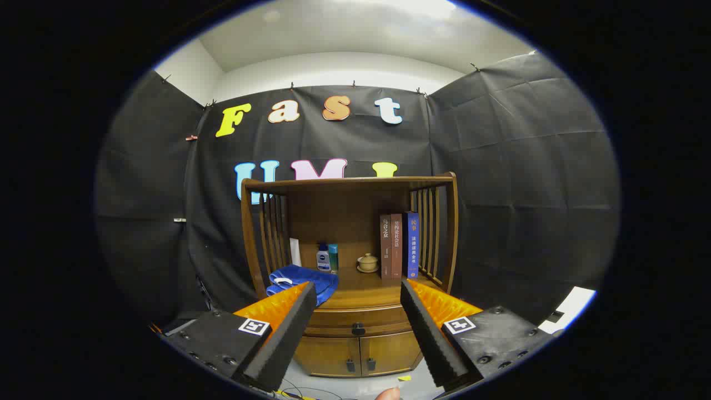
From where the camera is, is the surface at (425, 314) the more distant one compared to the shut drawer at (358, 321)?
Nope
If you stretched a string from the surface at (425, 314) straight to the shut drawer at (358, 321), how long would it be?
44.0 centimeters
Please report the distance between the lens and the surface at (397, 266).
It's 61.2 centimeters away.
